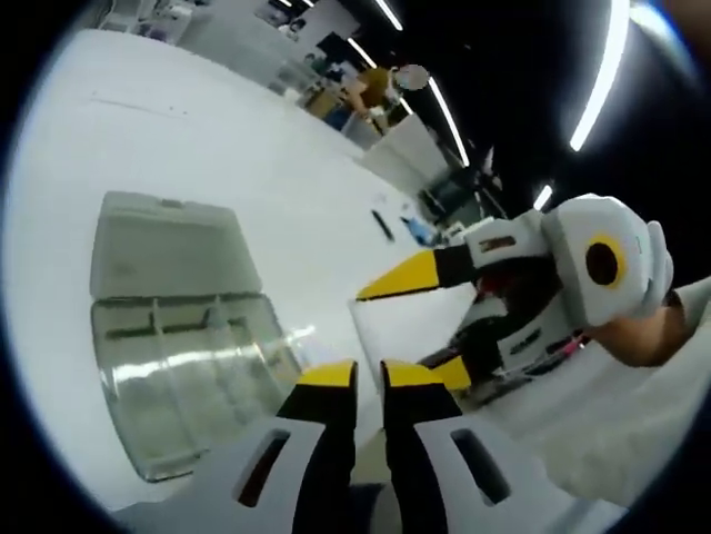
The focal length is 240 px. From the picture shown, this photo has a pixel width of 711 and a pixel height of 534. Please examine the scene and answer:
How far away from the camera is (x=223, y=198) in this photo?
0.933 feet

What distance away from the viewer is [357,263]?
47.3 centimetres

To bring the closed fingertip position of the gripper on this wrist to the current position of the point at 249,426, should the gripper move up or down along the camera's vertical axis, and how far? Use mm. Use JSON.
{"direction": "down", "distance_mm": 93}

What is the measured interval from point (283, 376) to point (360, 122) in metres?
1.50

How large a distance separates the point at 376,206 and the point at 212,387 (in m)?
0.76

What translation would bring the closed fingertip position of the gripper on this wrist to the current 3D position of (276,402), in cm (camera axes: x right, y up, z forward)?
(-8.2, -8.5, 6.0)

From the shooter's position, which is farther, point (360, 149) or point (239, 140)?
point (360, 149)

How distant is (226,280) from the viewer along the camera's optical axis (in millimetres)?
206

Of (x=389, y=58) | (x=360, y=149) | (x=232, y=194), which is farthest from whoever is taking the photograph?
(x=389, y=58)

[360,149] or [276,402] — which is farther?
[360,149]

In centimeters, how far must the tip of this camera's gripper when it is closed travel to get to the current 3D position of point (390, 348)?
28.1

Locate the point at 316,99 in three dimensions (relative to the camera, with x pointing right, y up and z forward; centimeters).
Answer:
(-79.6, 258.4, 313.9)

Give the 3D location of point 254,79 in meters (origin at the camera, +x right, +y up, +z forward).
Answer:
(-0.519, 0.846, 0.780)

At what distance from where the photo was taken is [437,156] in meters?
1.41

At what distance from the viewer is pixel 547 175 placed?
3170 millimetres

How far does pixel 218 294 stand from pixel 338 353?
179mm

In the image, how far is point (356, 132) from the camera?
4.503ft

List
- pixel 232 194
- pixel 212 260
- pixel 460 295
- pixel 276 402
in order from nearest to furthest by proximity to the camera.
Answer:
pixel 276 402 → pixel 212 260 → pixel 232 194 → pixel 460 295

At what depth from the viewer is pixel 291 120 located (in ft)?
2.42

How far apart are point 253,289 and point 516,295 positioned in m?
0.23

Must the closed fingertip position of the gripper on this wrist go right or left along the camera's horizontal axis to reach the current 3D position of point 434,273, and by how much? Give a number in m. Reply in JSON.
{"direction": "right", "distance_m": 0.041}

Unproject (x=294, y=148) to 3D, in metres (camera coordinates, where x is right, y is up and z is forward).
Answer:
(-0.197, 0.310, 0.591)

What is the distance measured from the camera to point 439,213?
82.15 inches

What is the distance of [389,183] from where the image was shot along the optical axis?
138.3cm

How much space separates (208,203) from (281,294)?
15.8 centimetres

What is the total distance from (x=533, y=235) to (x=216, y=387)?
26.8 cm

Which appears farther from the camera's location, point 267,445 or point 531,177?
point 531,177
